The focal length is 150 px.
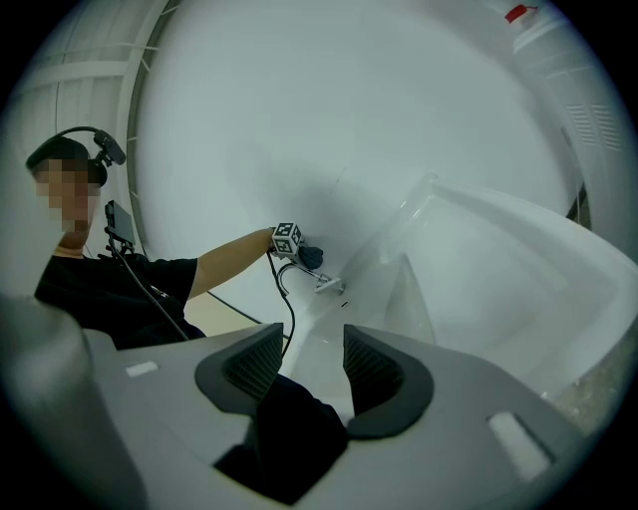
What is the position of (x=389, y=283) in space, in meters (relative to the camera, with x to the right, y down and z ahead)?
(0.235, 0.105, 0.450)

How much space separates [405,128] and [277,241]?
516 millimetres

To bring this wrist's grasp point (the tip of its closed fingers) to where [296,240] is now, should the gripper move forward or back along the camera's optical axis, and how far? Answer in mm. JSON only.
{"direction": "forward", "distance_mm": 367}

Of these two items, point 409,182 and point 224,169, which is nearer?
point 409,182

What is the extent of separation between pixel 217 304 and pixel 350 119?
5.008ft

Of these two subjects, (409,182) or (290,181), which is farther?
(290,181)

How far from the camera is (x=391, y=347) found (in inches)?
2.64

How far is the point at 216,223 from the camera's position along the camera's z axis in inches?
28.47

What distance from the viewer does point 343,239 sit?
0.567m

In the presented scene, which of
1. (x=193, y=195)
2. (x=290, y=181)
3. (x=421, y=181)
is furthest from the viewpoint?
(x=193, y=195)

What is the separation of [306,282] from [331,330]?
0.261m

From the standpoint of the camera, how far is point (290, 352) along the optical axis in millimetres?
727

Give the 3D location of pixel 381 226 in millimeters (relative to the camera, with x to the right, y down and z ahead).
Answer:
(227, -84, 495)

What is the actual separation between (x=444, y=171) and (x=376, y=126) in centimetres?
24.7

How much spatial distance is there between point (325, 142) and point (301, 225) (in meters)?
0.310

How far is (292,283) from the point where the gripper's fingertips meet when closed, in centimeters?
69.2

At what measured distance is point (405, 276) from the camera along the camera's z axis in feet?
1.327

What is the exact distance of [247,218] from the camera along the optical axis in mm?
647

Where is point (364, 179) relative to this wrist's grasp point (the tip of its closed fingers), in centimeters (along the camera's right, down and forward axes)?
(16.0, -28.0, 33.4)

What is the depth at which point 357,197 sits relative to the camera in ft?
1.560

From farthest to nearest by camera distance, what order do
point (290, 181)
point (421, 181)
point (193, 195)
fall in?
point (193, 195)
point (290, 181)
point (421, 181)

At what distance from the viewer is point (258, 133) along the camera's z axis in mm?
444

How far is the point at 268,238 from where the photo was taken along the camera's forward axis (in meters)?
0.481

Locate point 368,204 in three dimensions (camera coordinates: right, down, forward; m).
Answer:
(0.174, -0.154, 0.475)

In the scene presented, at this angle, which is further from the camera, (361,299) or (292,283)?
(292,283)

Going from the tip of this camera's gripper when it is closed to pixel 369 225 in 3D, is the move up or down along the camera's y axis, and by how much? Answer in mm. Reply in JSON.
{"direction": "up", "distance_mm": 142}

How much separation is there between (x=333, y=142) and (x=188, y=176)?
31.19 inches
